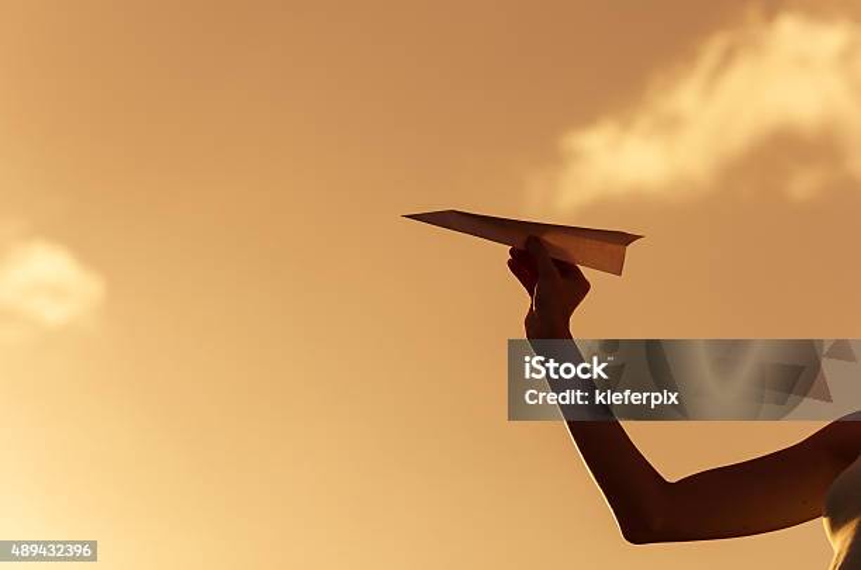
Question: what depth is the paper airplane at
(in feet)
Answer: 6.4 feet

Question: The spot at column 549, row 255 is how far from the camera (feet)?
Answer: 6.4 feet

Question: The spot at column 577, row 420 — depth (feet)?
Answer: 6.0 feet

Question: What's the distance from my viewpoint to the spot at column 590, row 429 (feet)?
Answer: 6.0 feet

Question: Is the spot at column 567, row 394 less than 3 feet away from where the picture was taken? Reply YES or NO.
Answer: NO

